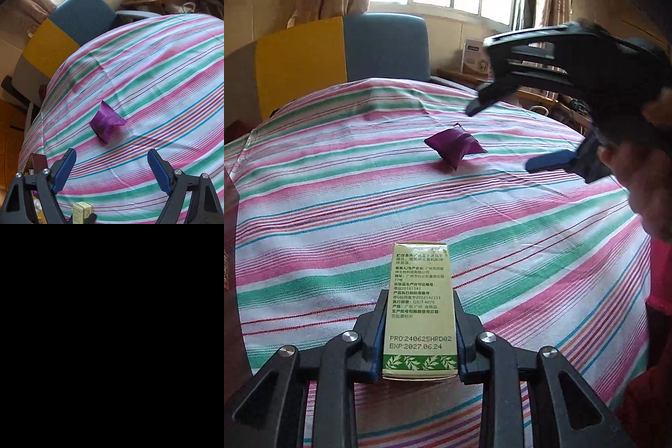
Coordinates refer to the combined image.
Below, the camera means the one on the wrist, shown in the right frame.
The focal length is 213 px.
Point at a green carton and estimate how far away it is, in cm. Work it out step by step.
Pixel: (419, 307)
Edge pixels: (387, 310), (454, 310)
Apparent size = 454 - 387 = 67 px
True size ≈ 2.9 cm
Distance = focal length · true size / apparent size = 213 · 2.9 / 67 = 9.2 cm
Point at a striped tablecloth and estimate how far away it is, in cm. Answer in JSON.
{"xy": [525, 241], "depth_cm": 16.1}
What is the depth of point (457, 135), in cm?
21.6
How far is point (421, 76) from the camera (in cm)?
71.9
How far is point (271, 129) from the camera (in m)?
0.285
